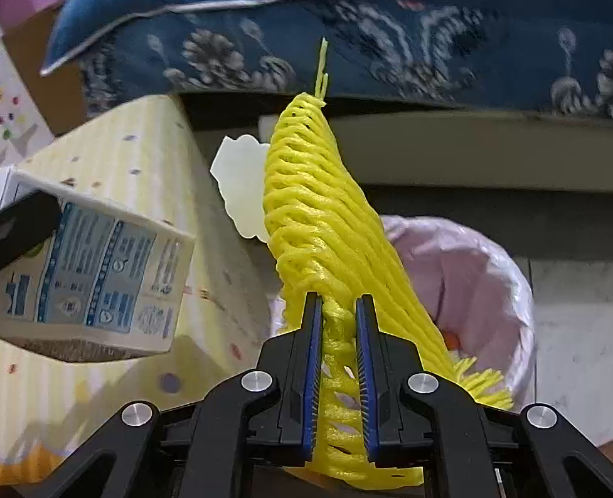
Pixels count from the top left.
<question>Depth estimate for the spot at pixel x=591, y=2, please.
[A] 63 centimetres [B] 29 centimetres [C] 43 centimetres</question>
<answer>[B] 29 centimetres</answer>
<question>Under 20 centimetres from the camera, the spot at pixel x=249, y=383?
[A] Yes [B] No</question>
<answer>[A] Yes</answer>
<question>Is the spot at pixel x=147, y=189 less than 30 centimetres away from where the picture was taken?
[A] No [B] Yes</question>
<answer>[A] No</answer>
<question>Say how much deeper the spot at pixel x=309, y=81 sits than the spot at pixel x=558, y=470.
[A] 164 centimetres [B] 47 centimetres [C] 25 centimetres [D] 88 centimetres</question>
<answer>[B] 47 centimetres</answer>
